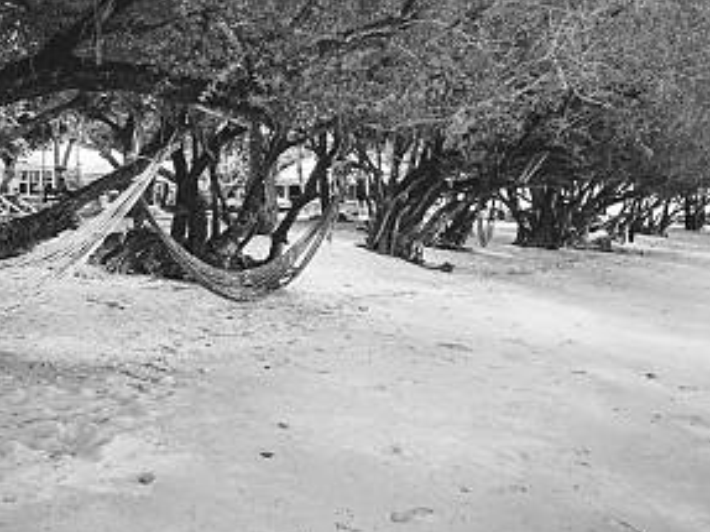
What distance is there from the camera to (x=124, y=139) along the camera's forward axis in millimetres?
11860

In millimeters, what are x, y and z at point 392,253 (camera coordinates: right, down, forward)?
(868, -298, 17388)

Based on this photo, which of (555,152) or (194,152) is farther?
(555,152)

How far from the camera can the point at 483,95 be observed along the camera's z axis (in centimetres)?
1113

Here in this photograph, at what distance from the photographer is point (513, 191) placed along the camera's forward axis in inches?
888

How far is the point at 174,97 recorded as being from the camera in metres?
6.51

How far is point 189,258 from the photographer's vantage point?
29.5 feet

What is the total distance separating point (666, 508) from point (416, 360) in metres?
3.56

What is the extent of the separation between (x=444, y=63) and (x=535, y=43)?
148 cm

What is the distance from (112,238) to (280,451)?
7706 millimetres

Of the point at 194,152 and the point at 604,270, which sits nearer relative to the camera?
the point at 194,152

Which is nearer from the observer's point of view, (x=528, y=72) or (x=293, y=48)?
(x=293, y=48)

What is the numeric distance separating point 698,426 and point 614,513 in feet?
7.24

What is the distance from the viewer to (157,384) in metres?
6.46

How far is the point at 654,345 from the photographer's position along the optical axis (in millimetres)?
9651

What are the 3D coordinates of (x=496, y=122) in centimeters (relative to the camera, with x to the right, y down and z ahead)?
(259, -263, 1385)

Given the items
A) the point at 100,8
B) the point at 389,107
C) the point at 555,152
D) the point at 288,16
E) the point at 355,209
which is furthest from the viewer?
the point at 355,209

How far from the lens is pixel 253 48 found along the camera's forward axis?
263 inches

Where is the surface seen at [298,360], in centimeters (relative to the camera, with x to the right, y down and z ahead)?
(-54, 90, 758)

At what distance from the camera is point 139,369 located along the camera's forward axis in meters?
6.89

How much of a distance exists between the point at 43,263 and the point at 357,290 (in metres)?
6.33

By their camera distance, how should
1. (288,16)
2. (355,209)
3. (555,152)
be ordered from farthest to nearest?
(355,209) > (555,152) > (288,16)

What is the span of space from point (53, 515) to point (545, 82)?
32.6 ft
